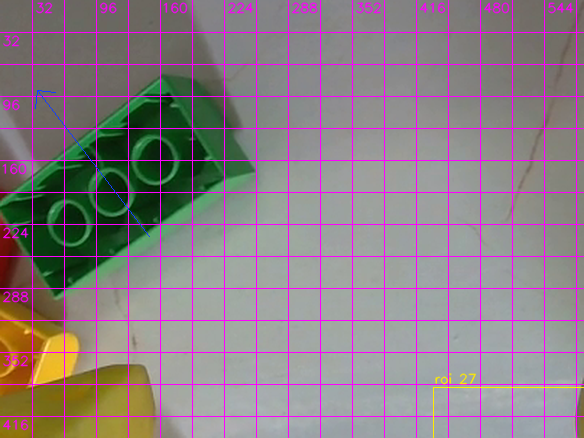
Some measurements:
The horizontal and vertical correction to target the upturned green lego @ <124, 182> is 66 millimeters to the left and 5 millimeters up.
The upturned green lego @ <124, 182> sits 154 millimeters from the camera.
